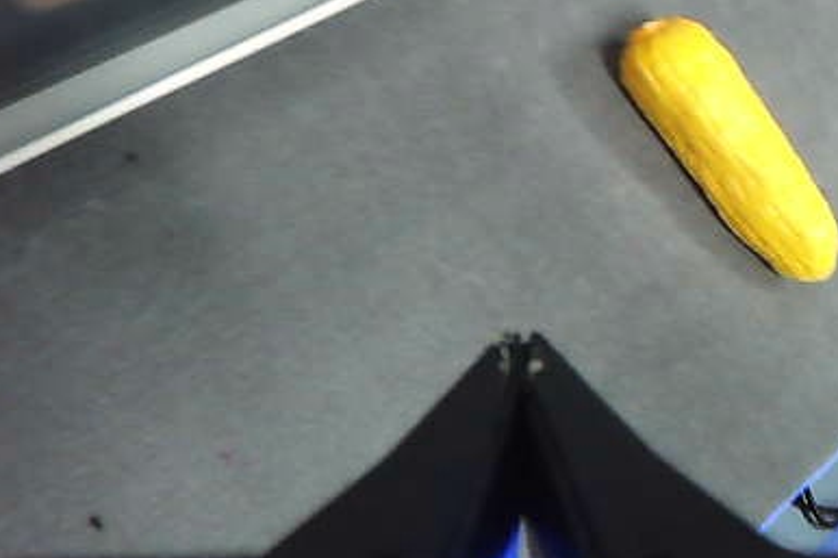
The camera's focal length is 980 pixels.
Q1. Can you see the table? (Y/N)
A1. Y

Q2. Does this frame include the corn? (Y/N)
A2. Y

